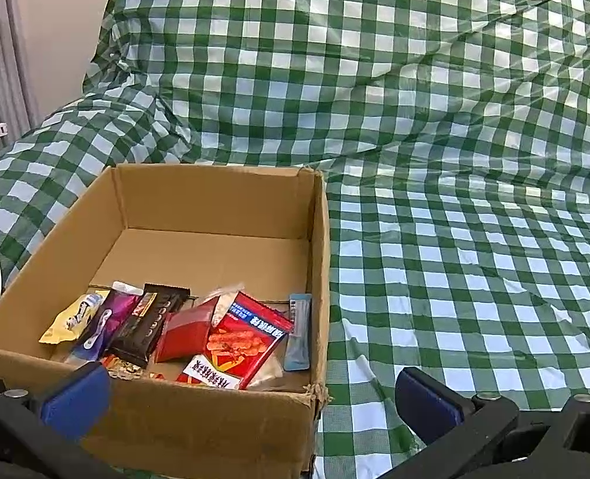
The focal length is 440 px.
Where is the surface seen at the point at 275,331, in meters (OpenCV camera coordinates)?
(-0.016, 0.078, 0.367)

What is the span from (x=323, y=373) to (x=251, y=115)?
60.3 centimetres

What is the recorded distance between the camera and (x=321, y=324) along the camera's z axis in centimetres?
31.5

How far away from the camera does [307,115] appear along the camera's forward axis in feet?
2.541

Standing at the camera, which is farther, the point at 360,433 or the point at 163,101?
the point at 163,101

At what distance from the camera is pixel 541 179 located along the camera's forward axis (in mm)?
760

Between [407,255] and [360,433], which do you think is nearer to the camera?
[360,433]

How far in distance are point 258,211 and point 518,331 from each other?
0.366 meters

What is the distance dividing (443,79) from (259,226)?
1.469ft

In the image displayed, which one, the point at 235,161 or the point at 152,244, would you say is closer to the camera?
the point at 152,244

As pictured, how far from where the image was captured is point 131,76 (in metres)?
0.749

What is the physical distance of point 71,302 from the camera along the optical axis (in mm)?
442

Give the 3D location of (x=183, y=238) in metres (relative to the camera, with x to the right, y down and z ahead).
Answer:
(-0.150, -0.003, 0.580)

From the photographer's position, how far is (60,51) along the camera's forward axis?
0.939 meters

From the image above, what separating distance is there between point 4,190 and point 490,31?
82.2 cm

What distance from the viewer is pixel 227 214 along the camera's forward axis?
573 mm

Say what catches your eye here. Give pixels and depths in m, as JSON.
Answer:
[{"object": "green-and-white checked cover", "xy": [463, 154], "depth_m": 0.772}]

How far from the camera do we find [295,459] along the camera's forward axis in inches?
11.52
